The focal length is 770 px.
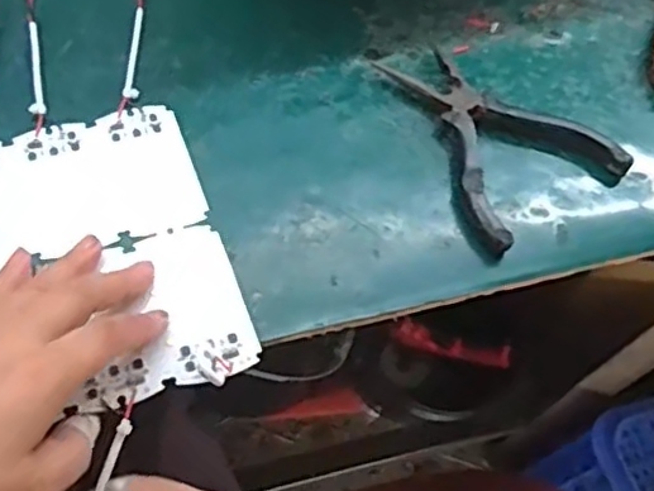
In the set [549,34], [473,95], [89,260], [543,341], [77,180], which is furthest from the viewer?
[543,341]

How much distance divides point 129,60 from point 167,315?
0.184 metres

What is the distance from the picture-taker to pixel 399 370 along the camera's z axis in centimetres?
107.6

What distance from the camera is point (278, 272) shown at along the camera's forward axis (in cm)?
42.3

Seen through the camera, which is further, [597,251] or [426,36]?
[426,36]

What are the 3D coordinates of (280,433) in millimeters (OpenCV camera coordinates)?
(-67, 264, 1075)

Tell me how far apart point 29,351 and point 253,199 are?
16.8cm

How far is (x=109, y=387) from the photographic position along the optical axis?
0.372 meters

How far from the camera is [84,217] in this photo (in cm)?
42.2

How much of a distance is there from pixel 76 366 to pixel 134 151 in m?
0.168

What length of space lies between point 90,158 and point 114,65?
0.234 ft

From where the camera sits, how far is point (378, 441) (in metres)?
1.014

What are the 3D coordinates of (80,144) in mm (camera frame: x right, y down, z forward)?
(-147, -60, 448)

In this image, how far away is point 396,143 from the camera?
1.574ft

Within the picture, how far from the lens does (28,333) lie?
12.98 inches

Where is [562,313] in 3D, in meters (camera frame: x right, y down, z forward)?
(0.281, 0.084, 0.984)

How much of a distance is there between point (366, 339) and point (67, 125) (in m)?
0.704

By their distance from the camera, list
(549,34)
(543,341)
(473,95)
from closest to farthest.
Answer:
(473,95) < (549,34) < (543,341)

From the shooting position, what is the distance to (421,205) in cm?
46.1

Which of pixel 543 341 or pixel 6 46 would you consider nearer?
pixel 6 46

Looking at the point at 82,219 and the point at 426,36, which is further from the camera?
the point at 426,36

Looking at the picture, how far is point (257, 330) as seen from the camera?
1.312 ft

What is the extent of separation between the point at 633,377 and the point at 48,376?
673 mm
